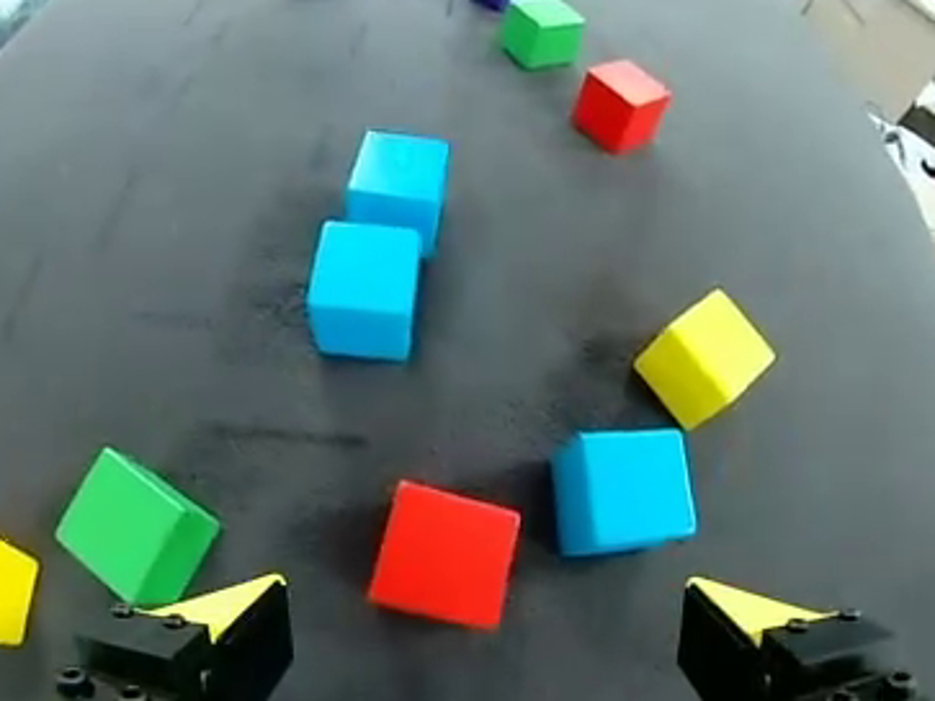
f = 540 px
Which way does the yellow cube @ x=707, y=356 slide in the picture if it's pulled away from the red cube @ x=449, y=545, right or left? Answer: right
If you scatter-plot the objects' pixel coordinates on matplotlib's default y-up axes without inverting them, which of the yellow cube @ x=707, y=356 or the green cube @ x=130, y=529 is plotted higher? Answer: the green cube
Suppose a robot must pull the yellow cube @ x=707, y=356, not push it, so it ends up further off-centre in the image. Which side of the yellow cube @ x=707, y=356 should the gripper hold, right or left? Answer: right
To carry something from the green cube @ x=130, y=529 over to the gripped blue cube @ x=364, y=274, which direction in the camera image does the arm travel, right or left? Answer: right
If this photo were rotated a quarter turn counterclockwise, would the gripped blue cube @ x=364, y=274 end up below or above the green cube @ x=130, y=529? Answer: above
